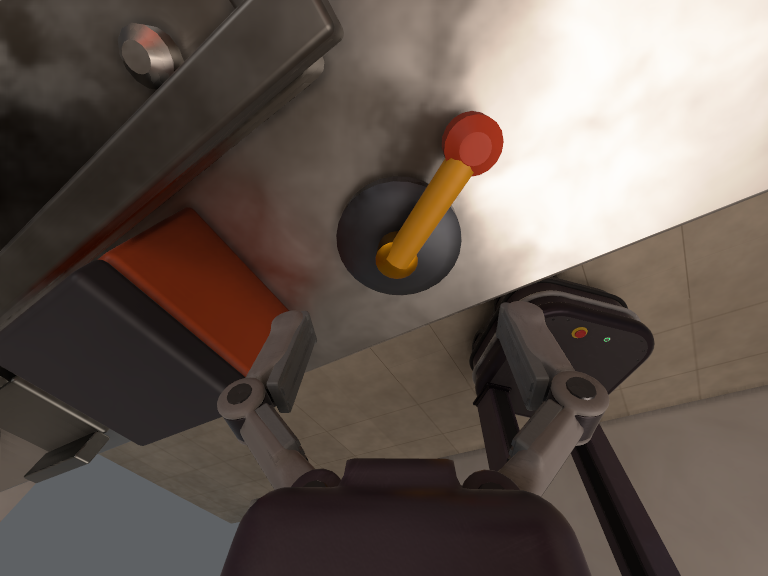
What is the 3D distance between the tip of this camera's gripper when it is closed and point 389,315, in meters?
0.159

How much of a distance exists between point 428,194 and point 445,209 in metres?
0.013

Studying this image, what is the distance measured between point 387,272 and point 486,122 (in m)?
0.101

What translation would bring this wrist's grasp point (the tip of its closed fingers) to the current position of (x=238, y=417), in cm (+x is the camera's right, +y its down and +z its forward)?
(-4.6, 2.2, -3.6)

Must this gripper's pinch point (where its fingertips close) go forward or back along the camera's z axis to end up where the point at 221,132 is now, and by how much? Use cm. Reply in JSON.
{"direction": "forward", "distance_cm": 2.4}

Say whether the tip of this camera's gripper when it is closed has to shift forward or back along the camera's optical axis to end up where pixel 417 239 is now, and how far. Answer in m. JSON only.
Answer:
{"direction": "forward", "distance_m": 0.067}

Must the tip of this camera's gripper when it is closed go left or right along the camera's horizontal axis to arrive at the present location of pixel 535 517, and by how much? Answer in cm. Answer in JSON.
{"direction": "right", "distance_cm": 1.6}

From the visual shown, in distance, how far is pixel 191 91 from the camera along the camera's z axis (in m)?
0.128

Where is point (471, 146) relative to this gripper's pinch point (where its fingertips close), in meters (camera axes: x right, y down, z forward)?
(0.036, -0.083, 0.036)

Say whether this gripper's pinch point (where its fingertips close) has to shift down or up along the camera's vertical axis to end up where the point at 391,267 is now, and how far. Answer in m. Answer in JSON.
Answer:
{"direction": "up", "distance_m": 0.026}

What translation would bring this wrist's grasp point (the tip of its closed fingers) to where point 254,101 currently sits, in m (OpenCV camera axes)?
(-0.062, -0.091, 0.012)

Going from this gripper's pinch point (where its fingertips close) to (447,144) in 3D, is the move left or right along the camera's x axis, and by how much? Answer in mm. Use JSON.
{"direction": "right", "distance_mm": 25}

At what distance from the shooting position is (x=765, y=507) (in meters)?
1.190

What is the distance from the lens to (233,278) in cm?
23.7

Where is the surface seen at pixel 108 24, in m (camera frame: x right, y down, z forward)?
(-0.122, -0.117, 0.138)

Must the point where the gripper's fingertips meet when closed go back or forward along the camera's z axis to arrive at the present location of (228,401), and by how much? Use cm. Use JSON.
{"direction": "back", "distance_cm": 3.4}

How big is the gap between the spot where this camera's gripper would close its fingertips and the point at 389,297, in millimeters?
147

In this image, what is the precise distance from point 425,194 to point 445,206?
13 millimetres

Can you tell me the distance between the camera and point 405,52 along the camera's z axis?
17.2 cm

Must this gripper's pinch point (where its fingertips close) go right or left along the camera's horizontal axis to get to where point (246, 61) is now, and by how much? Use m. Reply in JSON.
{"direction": "left", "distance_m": 0.061}
